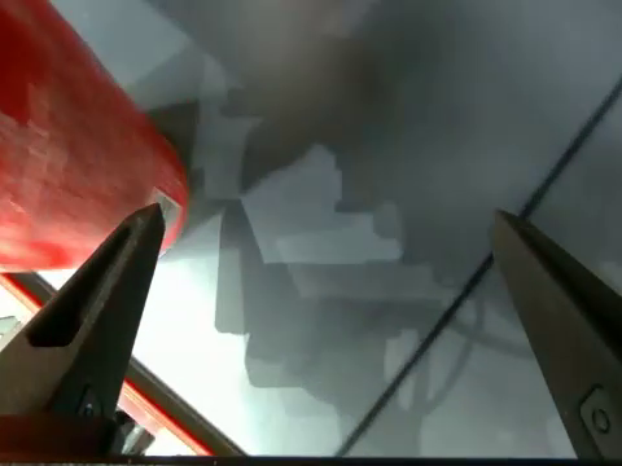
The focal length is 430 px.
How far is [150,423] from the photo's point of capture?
7.37 inches

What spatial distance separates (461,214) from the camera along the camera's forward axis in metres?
0.22

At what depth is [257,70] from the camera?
0.729 ft

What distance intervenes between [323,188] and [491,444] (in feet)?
0.48

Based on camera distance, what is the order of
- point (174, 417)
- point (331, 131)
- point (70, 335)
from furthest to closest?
1. point (331, 131)
2. point (174, 417)
3. point (70, 335)

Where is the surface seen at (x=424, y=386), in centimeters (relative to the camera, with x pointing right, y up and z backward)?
(5.4, -7.4, -20.4)

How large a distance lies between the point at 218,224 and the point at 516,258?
0.14 metres

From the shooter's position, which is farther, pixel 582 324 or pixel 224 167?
pixel 224 167

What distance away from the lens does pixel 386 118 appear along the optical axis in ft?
0.74

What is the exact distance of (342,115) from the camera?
223mm

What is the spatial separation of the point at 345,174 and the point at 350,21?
8.8 cm

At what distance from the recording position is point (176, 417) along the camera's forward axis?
0.19m

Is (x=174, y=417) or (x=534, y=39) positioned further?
(x=534, y=39)

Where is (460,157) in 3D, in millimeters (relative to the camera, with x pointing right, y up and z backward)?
(79, 40, -226)

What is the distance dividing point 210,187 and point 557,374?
16.5 cm

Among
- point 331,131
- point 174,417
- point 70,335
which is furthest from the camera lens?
point 331,131

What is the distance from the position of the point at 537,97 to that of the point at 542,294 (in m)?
0.18

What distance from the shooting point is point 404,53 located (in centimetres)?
23.3

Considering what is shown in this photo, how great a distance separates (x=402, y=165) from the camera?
222 millimetres

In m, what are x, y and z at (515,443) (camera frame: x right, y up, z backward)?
(0.097, -0.101, -0.204)

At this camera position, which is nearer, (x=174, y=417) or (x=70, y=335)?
(x=70, y=335)

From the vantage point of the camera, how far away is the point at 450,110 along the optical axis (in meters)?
0.23

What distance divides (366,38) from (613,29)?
147 mm
